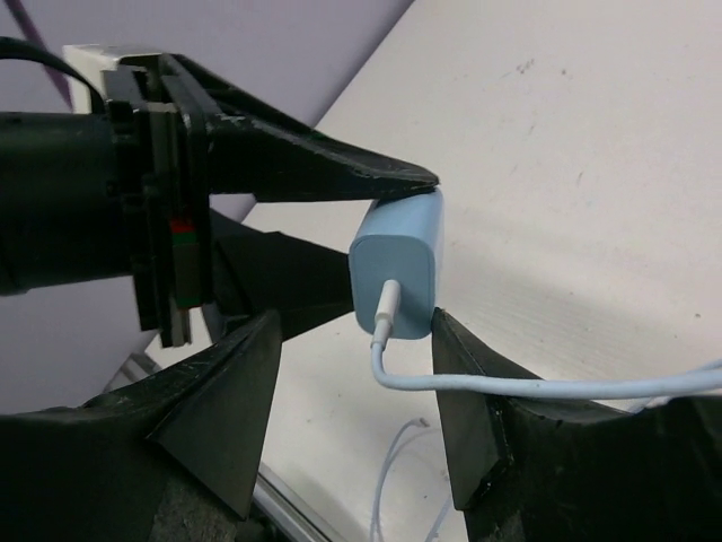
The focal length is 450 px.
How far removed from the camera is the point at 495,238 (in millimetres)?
428

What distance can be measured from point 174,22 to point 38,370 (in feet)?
1.308

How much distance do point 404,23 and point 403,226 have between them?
2.164ft

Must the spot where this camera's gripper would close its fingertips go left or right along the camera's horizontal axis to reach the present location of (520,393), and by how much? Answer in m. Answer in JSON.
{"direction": "right", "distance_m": 0.033}

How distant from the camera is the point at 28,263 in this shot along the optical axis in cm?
13.1

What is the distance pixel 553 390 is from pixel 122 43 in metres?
0.510

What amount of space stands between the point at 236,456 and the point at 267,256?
9.1cm

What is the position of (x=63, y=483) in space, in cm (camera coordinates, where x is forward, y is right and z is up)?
(5.3, -3.7, -2.6)

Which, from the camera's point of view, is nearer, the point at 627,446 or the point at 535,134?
the point at 627,446

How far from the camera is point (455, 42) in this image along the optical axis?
60.9 cm

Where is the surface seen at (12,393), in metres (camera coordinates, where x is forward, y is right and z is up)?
(0.458, -0.373, -0.130)

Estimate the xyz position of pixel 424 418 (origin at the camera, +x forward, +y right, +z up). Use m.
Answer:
(0.369, 0.045, -0.124)

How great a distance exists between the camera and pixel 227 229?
0.194 metres

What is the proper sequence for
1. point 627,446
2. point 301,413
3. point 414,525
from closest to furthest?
point 627,446, point 414,525, point 301,413

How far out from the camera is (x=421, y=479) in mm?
346

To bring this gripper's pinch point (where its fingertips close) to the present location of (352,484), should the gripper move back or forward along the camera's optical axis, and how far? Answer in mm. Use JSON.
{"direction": "forward", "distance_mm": 216}

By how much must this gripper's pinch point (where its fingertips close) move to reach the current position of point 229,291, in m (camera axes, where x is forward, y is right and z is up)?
(0.012, -0.046, 0.010)

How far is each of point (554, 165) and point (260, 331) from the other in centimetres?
40.2

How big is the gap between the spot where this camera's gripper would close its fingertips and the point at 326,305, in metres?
0.021

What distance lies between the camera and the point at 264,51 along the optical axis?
55.4cm

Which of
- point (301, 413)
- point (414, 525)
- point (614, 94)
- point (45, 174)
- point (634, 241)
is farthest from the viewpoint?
point (614, 94)

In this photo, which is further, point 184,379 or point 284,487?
point 284,487

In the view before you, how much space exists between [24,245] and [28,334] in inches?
16.42

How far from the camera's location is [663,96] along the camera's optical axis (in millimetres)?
431

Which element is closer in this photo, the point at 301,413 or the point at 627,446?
the point at 627,446

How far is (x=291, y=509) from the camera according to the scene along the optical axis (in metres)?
0.373

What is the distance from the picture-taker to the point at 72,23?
39.8 cm
